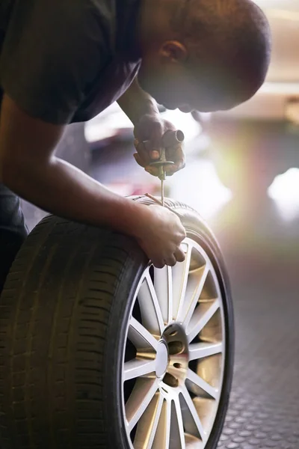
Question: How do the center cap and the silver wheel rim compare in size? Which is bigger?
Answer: the silver wheel rim

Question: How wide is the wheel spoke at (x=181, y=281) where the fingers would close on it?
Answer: ~0.03 meters

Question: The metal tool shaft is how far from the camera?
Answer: ~1.83 meters

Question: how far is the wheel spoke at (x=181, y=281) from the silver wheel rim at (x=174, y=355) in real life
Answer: ~0.15 meters

